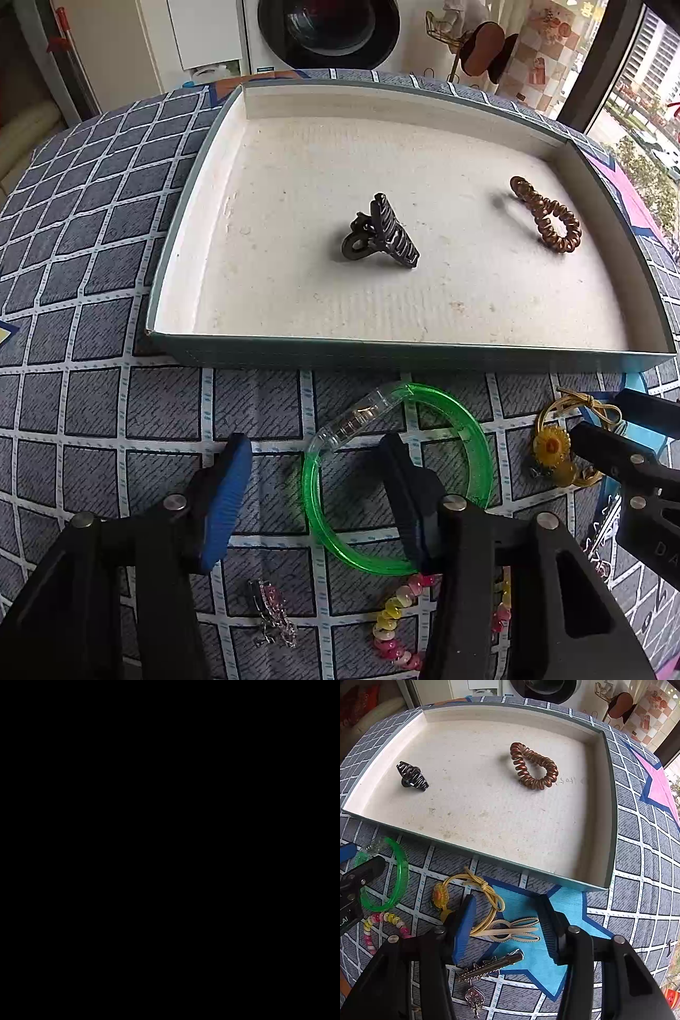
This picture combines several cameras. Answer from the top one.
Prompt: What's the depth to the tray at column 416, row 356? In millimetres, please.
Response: Estimated at 119 mm.

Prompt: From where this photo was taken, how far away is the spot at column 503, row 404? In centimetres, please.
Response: I'd say 13.7 cm.

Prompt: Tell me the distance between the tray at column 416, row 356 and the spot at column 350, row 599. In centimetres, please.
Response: I get 10.3 cm.

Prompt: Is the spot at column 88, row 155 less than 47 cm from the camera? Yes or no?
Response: Yes

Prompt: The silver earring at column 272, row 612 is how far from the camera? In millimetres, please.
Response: 91 mm.

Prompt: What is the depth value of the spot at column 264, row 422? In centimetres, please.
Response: Looks like 12.6 cm.

